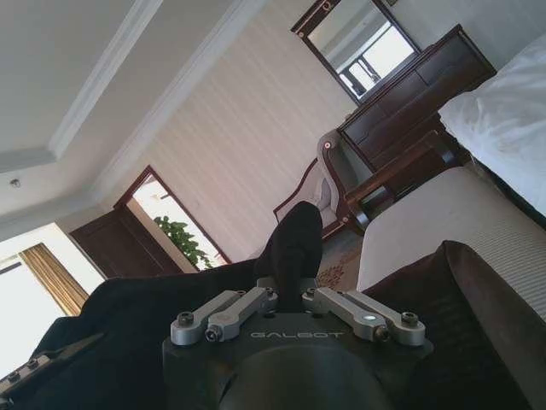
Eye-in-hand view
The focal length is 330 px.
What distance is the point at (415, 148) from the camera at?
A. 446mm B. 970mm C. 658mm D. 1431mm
D
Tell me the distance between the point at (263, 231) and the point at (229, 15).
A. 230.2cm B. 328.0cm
A
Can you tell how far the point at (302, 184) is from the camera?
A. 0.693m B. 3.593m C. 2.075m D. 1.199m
B
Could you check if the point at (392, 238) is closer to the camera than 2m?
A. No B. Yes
B
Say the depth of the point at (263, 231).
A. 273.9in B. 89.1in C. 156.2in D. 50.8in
C
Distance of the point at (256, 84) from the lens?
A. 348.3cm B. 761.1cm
A
